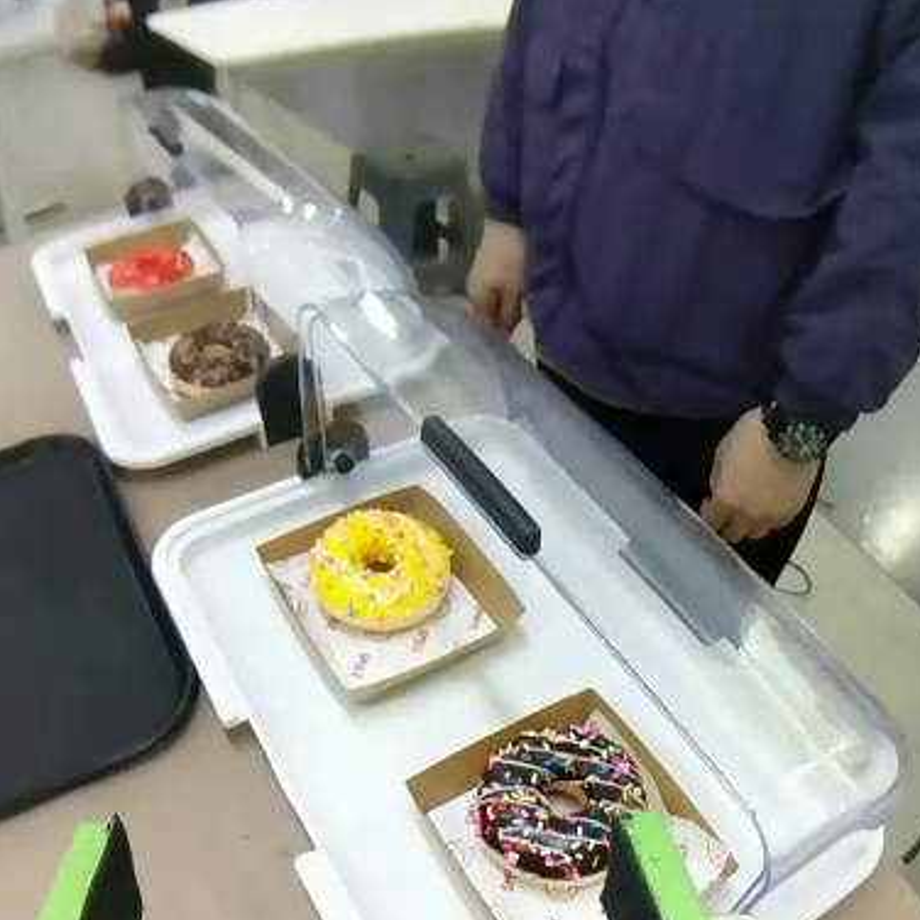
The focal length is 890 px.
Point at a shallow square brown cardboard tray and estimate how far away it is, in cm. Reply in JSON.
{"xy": [478, 573], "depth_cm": 59.1}
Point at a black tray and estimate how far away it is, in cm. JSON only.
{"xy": [3, 659], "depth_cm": 57.3}
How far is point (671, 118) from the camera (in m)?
0.576
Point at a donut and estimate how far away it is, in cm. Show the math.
Pixel: (380, 563)
Opposite edges: (311, 571), (448, 571)
Size in the image = 448 − 311 = 137 px
Actual size ≈ 9.0 cm
Depth = focal length × actual size ÷ size in the image = 890 × 9.0 ÷ 137 = 58.5 cm
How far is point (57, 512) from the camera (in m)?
0.671
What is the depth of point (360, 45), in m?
1.266
